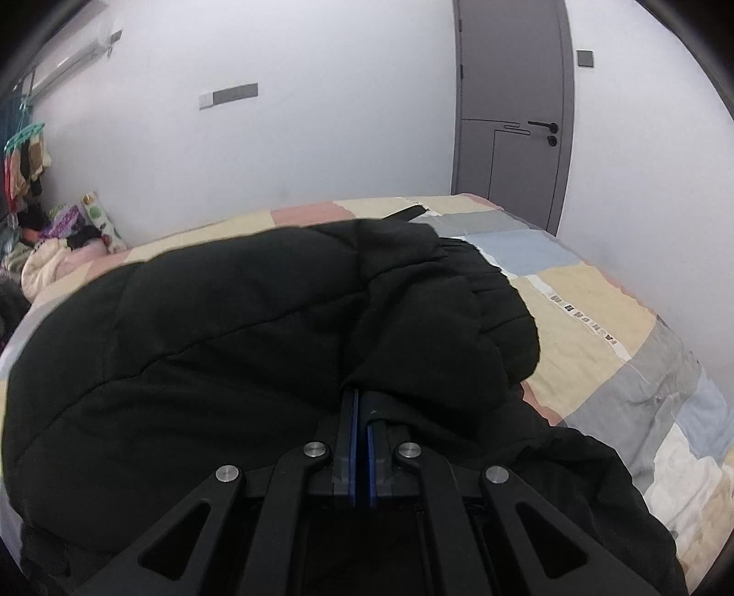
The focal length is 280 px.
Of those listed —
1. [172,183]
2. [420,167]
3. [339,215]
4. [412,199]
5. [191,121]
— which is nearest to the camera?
[339,215]

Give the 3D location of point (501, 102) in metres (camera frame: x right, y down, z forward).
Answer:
(0.738, -1.176, 1.049)

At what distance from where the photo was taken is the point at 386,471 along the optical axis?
0.075m

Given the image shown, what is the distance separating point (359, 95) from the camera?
1.244m

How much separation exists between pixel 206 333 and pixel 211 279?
1.03 inches

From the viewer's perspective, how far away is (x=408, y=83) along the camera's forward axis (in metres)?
1.242

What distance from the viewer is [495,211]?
2.432 ft

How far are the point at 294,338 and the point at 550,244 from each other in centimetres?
70.0

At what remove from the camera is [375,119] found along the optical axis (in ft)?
4.471

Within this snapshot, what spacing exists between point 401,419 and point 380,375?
20 millimetres

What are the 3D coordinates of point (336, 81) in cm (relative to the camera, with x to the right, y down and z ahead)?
(-15.8, -134.5, 115.8)

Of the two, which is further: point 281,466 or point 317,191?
point 317,191

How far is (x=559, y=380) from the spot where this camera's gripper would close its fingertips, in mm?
267

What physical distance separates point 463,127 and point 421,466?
1968 millimetres

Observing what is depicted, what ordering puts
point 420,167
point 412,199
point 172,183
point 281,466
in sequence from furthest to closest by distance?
point 420,167, point 172,183, point 412,199, point 281,466

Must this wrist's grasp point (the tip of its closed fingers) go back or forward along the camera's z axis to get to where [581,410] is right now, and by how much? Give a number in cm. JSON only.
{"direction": "forward", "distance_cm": 9.9}

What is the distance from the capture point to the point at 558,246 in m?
0.573

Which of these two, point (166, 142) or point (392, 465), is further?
point (166, 142)

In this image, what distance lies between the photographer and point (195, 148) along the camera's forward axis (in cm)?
115.8

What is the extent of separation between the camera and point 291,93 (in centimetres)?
114.2

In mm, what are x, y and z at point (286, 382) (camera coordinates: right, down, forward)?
(-34, 27, 118)

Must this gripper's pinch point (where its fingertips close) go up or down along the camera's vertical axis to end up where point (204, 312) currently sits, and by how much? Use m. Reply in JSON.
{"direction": "up", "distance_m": 0.038}

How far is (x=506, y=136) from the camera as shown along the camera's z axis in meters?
1.129

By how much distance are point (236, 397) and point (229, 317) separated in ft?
0.117

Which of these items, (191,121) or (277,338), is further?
(191,121)

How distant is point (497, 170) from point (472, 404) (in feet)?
5.378

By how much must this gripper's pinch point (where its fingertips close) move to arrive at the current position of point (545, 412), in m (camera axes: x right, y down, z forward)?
(0.186, 0.060, 0.106)
